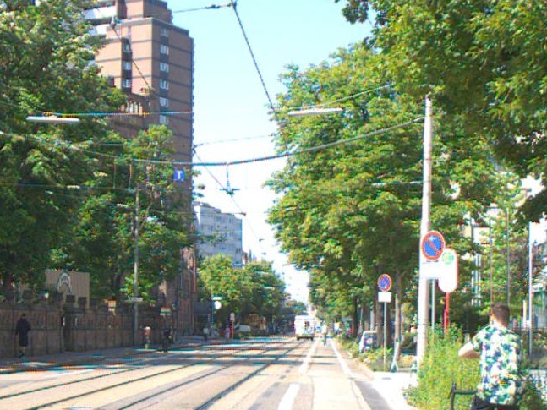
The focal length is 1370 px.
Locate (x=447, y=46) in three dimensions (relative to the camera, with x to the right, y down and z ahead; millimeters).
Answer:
(2203, -1914, 17737)

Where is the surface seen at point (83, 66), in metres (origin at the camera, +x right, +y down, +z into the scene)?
(-9.69, -6.73, 69.58)

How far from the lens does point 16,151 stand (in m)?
67.4

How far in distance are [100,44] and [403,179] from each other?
24287 millimetres

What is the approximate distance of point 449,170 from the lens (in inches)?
2052

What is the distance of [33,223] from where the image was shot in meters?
67.3

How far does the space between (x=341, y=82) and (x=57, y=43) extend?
17.4m

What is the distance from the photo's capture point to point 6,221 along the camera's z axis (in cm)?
6114

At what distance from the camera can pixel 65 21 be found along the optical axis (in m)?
70.3

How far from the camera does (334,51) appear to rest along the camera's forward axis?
6077 centimetres

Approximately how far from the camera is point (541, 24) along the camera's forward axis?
12780 millimetres

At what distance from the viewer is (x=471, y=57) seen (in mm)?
16729

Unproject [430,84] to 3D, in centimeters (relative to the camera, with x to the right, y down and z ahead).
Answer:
(232, -169, 2059)

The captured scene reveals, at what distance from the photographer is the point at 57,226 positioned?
231ft

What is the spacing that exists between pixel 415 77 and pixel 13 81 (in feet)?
171
